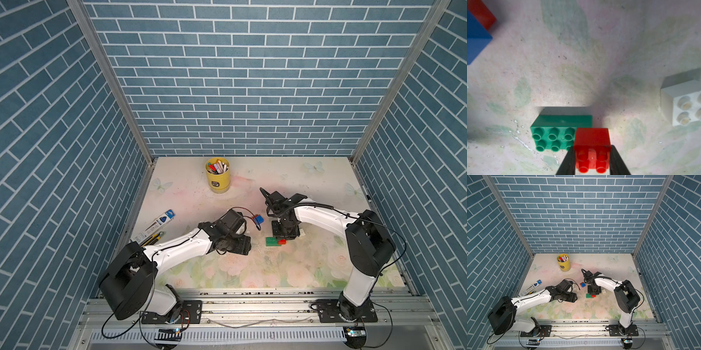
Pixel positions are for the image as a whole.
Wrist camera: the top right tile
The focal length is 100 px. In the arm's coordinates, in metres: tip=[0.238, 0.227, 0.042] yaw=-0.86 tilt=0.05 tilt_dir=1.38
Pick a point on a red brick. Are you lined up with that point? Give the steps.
Red brick: at (592, 137)
Going straight down, the gripper lands at: (590, 148)
Offset right in the image ≈ 0.002 m
Offset up in the image ≈ 0.016 m
Image right, in the arm's axes = (cos(yaw), sin(yaw)) = (cos(-0.86), sin(-0.86)) = (0.652, -0.758)
Image up, in the arm's axes = (-sin(yaw), cos(yaw)) = (0.758, 0.652)
Move = offset right * image right + offset up * image up = 0.002 * (0.652, -0.758) + 0.016 * (0.758, 0.652) = (0.013, 0.009) m
Goal = tip + move = (0.238, 0.227) + (0.013, 0.009) = (0.251, 0.236) m
Distance to move = sqrt(0.013^2 + 0.009^2) = 0.016 m
Lined up (within 0.02 m)? 0.016 < 0.02, so yes
